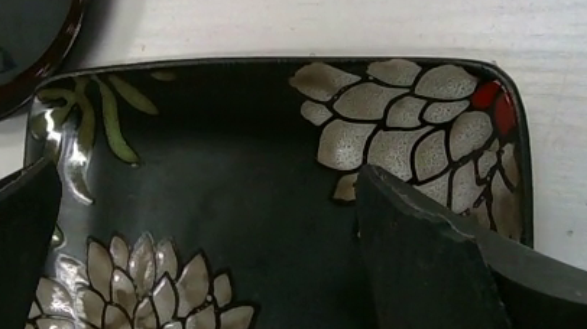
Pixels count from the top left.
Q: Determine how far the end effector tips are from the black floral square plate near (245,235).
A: About 6.9 cm straight-line.
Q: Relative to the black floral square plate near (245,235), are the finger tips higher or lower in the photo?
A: The finger tips are higher in the photo.
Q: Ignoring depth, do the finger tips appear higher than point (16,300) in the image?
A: Yes.
